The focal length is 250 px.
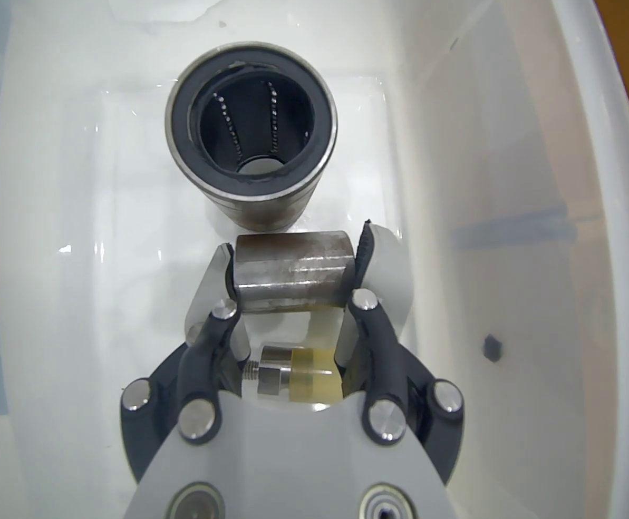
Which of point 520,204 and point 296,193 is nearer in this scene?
point 296,193

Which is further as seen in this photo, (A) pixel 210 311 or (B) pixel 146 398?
(A) pixel 210 311

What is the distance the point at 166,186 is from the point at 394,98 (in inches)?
5.61

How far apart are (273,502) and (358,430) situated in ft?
0.07

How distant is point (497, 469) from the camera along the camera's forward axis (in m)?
0.12

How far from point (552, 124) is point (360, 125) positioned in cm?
9.2

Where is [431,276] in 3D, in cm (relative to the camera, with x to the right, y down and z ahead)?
(6.5, 1.0, 14.6)

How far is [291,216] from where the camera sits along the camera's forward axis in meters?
0.11

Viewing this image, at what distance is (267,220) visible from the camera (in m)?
0.10

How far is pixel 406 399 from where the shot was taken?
6.4 centimetres

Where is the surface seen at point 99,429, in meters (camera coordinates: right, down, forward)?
(-0.115, 0.091, 0.126)

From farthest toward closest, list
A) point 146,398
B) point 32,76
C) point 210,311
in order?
1. point 32,76
2. point 210,311
3. point 146,398

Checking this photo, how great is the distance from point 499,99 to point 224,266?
132mm

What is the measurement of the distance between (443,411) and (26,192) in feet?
0.71

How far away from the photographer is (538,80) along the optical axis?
0.266 ft

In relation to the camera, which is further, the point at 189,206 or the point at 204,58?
the point at 189,206

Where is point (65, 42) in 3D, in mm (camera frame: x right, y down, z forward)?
(-152, -132, 124)

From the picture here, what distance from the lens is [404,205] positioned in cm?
14.8

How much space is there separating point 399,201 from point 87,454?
22.3 centimetres

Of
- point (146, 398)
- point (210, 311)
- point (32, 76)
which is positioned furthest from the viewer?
point (32, 76)

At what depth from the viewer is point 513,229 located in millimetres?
104

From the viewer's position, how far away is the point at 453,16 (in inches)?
4.03

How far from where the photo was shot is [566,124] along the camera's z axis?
7.8cm
